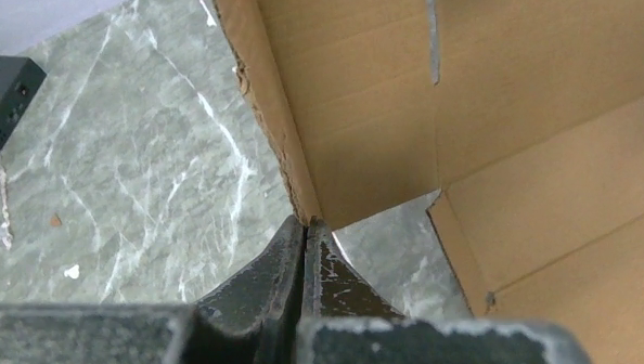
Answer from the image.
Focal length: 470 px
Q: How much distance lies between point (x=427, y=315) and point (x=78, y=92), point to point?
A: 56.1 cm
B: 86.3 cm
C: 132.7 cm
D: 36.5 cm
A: D
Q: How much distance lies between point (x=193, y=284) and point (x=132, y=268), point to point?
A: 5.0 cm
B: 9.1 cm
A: A
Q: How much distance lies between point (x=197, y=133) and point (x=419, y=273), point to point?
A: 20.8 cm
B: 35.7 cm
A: A
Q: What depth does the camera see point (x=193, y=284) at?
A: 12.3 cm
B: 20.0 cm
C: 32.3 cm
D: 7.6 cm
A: C
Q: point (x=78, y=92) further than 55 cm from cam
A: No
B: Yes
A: A
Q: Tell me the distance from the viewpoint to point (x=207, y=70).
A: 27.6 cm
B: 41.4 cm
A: B
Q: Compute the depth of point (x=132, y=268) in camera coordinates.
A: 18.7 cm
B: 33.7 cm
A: B
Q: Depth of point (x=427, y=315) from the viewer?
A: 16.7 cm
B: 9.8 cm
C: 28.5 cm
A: C
